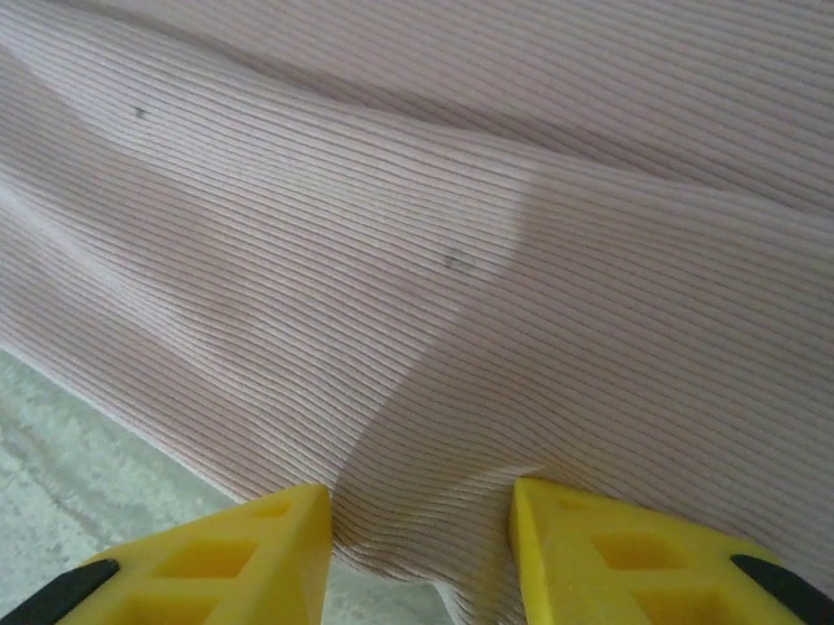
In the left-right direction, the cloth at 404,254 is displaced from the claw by four millimetres to the left.
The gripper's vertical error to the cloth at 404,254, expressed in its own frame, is forty-one millimetres up.
